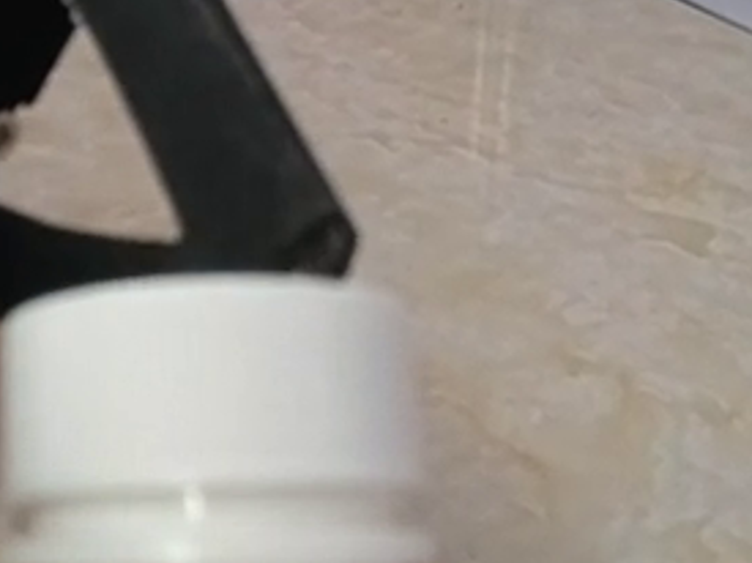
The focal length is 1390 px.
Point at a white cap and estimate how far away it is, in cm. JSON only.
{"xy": [165, 383], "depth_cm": 8.1}
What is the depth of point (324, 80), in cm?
71.3
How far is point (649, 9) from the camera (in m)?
0.79
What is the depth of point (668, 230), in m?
0.57
